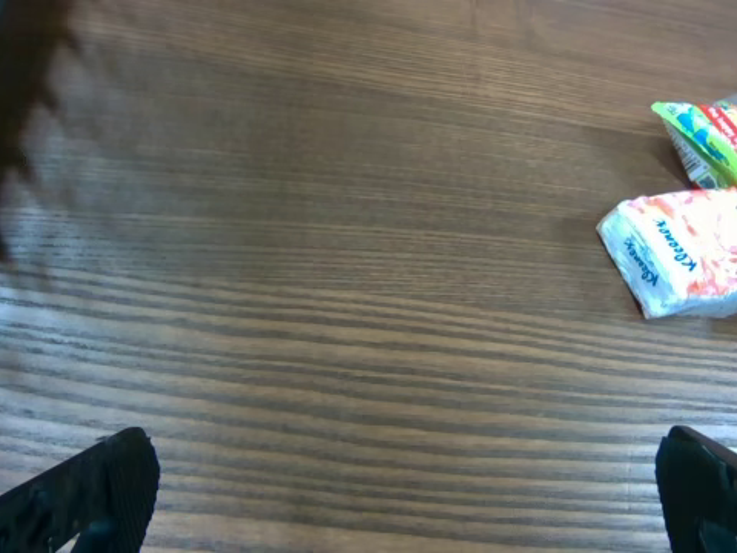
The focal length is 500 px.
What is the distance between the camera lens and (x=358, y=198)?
0.238 meters

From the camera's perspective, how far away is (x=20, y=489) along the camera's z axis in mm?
74

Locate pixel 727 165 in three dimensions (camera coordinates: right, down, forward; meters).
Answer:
(0.183, -0.057, 0.237)

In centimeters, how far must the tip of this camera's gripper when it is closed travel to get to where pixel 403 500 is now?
10.5

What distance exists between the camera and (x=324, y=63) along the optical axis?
0.887ft

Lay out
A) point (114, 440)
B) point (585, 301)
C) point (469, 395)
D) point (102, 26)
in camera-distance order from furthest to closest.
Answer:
point (102, 26) > point (585, 301) > point (469, 395) > point (114, 440)

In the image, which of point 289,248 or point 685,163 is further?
point 685,163

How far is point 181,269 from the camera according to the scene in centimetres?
21.3

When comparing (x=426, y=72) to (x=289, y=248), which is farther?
(x=426, y=72)

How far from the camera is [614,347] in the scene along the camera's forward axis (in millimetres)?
223

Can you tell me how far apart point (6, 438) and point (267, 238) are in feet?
0.379

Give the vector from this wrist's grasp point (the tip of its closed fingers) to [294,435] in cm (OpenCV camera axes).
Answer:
(-3.6, 2.6, 9.7)

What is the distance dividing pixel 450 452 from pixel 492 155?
0.499 feet

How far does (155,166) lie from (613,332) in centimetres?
22.4

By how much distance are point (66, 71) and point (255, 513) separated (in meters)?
0.218

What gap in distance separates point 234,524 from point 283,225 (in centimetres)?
12.1

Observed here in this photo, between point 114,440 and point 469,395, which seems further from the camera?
point 469,395

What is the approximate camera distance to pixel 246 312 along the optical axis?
0.209 metres

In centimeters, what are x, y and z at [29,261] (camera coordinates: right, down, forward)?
(-13.2, -0.6, 20.7)

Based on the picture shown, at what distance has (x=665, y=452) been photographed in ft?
0.288

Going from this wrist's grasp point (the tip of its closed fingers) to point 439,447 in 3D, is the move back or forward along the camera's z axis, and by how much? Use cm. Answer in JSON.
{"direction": "forward", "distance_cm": 10.1}

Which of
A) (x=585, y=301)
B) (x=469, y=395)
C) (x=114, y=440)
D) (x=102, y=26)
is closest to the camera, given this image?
(x=114, y=440)

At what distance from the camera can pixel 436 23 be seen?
296mm

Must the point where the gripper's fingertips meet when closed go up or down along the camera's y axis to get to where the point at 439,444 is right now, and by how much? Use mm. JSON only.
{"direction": "down", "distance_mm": 33}

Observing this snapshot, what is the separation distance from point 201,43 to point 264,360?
172mm

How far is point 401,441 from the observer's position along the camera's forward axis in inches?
7.69

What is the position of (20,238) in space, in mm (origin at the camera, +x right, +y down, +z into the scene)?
(-138, -15, 210)
